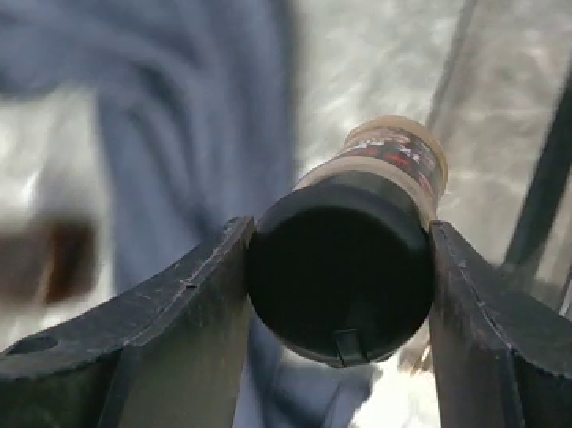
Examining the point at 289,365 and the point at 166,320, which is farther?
the point at 289,365

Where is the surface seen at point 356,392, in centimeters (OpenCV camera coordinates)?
(3.8, 9.3, 33.0)

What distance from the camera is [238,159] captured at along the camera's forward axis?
0.34m

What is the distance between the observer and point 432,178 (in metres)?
0.18

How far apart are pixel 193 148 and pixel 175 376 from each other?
0.27 meters

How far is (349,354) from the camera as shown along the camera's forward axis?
0.13m

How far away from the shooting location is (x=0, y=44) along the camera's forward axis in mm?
382

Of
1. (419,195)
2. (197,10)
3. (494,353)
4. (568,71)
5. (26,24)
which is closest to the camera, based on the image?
(494,353)

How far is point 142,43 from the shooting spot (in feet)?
1.17

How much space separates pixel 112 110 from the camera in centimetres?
37.2

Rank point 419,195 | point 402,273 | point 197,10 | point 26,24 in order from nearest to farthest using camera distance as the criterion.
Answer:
point 402,273, point 419,195, point 197,10, point 26,24

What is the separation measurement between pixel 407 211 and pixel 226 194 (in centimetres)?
22.5

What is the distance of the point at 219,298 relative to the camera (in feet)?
0.38

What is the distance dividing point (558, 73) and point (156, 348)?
27.4 cm

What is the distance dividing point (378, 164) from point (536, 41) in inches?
7.47

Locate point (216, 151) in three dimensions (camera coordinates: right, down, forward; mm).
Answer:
(-38, -35, 352)

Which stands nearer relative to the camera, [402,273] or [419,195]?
[402,273]

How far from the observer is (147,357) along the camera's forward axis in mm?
81

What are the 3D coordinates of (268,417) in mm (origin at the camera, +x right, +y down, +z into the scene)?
(-8, 107, 339)

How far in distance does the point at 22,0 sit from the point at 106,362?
354 millimetres

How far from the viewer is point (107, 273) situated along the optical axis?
397 millimetres

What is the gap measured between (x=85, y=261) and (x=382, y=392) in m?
0.19

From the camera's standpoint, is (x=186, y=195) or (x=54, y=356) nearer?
(x=54, y=356)
